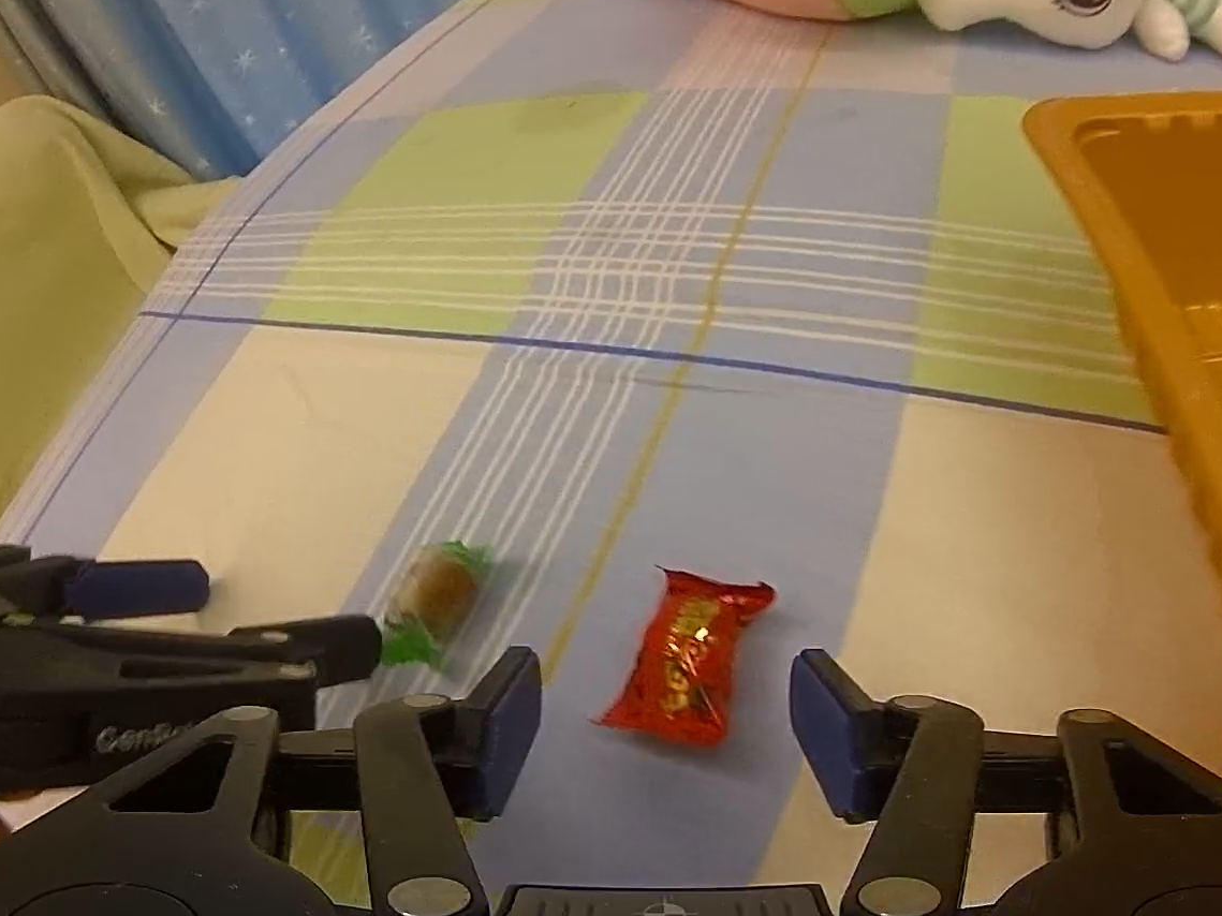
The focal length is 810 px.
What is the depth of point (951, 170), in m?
0.28
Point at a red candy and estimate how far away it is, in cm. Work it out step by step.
Pixel: (679, 678)
Edges: (659, 736), (714, 581)
Size in pixels = √((714 - 659)² + (736 - 581)²) = 164 px
Actual size ≈ 3.9 cm
Depth = focal length × actual size / size in pixels = 810 × 3.9 / 164 = 19.3 cm
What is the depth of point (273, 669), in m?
0.16
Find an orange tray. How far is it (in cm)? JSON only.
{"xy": [1216, 208], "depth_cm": 19.0}
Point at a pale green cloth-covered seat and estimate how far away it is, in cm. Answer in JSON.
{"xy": [72, 233], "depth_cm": 92.8}
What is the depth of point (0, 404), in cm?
88.4
